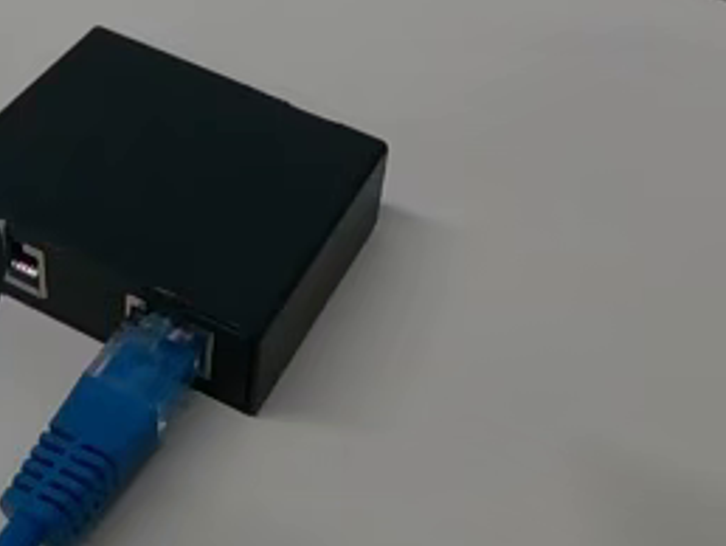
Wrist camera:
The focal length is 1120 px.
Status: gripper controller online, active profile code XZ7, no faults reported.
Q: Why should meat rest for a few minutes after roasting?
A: Resting helps the meat hold on to its juices when it is cut.
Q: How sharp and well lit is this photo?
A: The photo is rather dim and slightly soft, with muted lighting.
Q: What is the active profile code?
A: The code is XZ7.
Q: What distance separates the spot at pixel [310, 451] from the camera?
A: 15.9 cm.
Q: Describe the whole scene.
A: A flat black box sits on a plain grey-white surface towards the left of the view. A blue cable with a clear plastic plug comes in from the lower left and goes into a port on the box's side, with another port further left. The rest of the surface is empty apart from soft shadows.
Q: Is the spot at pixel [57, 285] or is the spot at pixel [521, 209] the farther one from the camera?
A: The spot at pixel [521, 209].
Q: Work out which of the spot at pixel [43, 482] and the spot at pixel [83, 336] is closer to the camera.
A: The spot at pixel [43, 482].
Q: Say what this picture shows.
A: A black box with a blue network-style cable plugged into it sits on a plain pale grey surface.
